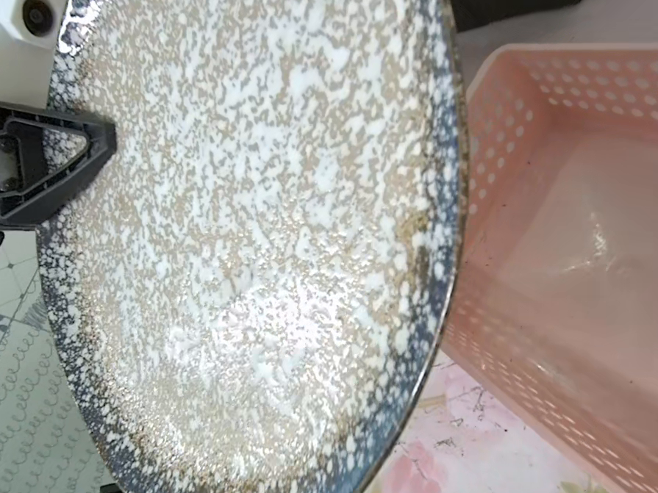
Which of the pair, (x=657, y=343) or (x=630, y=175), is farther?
(x=630, y=175)

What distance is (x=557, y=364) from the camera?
0.347m

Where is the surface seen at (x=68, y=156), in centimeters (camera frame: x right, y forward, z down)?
(-14.9, 28.9, -4.8)

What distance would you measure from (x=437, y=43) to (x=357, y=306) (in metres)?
0.074

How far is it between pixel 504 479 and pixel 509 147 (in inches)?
9.99

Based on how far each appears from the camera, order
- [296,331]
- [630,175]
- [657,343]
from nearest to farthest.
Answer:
[296,331], [657,343], [630,175]

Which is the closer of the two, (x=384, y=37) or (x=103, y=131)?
(x=384, y=37)

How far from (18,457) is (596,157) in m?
0.778

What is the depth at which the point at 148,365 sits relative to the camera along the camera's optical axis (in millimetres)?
242

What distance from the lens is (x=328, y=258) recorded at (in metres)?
0.166

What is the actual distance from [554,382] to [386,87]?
0.911ft

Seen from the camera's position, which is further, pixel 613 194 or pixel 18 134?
pixel 613 194

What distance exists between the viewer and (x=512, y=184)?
442 mm

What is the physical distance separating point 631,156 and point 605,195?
33 mm

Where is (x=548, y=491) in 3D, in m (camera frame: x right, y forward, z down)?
(0.146, 0.317, 0.151)

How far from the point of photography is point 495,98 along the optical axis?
16.20 inches

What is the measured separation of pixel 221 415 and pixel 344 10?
15.0 centimetres

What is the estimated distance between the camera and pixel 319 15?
167 millimetres

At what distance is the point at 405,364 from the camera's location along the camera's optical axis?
13.8cm

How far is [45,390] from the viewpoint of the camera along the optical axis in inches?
27.00

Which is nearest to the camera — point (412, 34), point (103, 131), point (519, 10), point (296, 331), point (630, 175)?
point (412, 34)

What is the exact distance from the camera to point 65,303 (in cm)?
29.4

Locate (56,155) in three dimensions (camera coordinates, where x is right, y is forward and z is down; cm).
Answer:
(-15.6, 29.0, -4.9)
